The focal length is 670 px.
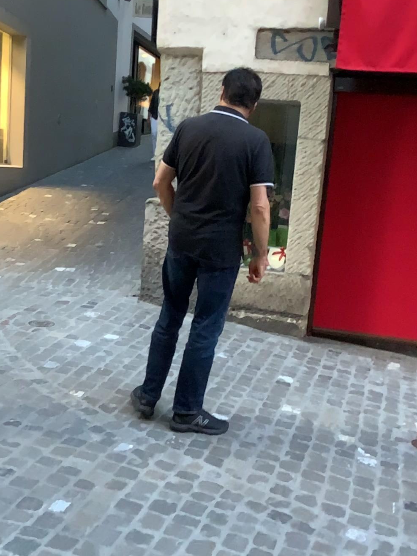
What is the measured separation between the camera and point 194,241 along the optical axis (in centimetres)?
307

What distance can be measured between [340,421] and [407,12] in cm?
239

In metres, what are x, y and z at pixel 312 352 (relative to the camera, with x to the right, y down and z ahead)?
(0.74, 0.53, 4.78)

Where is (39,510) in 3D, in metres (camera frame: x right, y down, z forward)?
(-0.59, 0.81, 2.36)

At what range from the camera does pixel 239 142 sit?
2.91 m

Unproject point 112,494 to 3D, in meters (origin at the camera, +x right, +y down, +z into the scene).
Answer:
(-0.36, 0.81, 2.54)

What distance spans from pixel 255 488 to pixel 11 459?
0.99 m

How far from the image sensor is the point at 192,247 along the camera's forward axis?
10.1 ft

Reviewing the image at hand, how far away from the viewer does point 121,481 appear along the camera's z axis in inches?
104

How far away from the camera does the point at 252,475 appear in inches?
113

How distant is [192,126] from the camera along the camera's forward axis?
298cm

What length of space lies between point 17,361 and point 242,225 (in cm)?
164

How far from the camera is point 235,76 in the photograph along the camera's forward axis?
9.74ft

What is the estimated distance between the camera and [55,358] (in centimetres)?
396

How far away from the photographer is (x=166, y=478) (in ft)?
8.98

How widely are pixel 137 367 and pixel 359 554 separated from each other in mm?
1942
